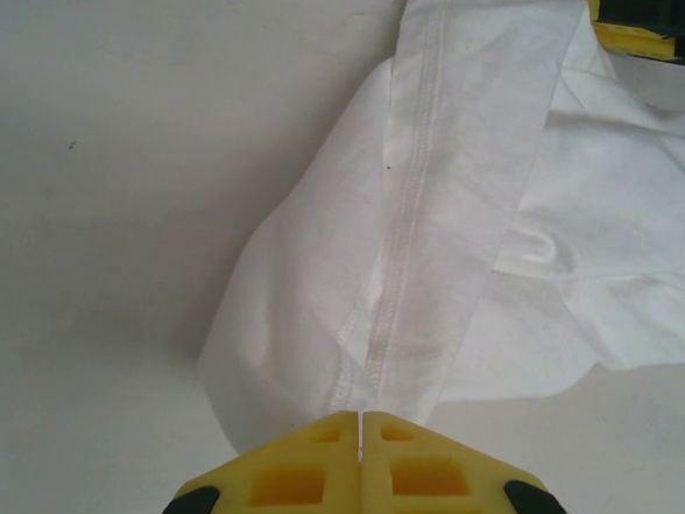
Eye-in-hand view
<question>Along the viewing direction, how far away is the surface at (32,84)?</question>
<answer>Seen from the camera, the surface at (32,84) lies at a depth of 0.16 metres.</answer>
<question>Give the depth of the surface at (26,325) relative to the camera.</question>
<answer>The distance from the camera to the surface at (26,325) is 0.14 metres.</answer>
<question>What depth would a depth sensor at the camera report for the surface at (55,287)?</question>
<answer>The depth of the surface at (55,287) is 0.15 metres.</answer>
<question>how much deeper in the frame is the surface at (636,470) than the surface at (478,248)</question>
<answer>The distance from the camera to the surface at (636,470) minus the distance to the surface at (478,248) comes out to 0.08 metres.</answer>
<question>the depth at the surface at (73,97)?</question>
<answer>Measured from the camera, the surface at (73,97) is 0.16 metres away.</answer>
